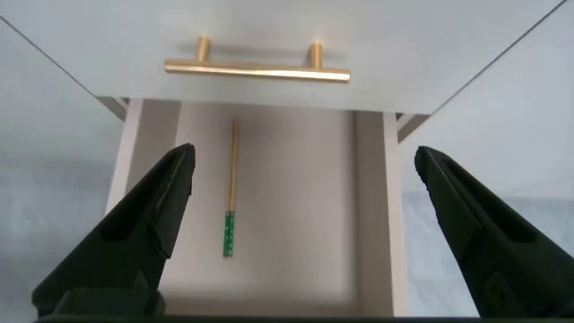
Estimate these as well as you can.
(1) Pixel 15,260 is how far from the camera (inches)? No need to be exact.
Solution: I'd estimate 30 inches.
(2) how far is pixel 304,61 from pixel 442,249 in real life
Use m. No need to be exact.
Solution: Approximately 0.75 metres.
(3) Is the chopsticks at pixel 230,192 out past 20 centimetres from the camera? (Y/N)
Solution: Y
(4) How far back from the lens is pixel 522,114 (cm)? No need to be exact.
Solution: Depth: 34 centimetres.
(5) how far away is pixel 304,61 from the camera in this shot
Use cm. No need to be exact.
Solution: I'd estimate 25 centimetres.
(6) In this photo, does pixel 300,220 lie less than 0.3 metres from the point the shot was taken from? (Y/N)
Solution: N
